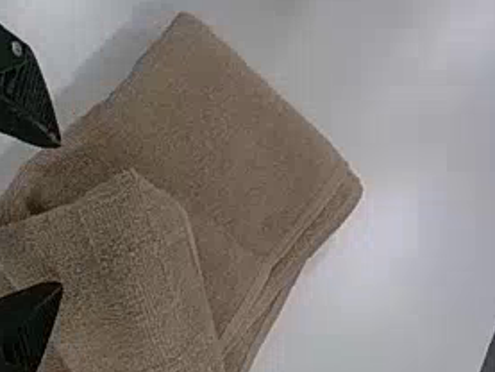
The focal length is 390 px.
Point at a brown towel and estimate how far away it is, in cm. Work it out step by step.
Pixel: (195, 127)
Opposite edges: (16, 177), (269, 325)
Span in the image = sqrt((269 - 16)^2 + (325 - 177)^2) = 293 px
True span: about 18.6 cm
Distance from the camera = focal length * true span / span in the image = 390 * 18.6 / 293 = 24.8 cm
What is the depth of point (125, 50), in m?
0.261
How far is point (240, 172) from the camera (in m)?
0.262
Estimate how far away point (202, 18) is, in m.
0.287
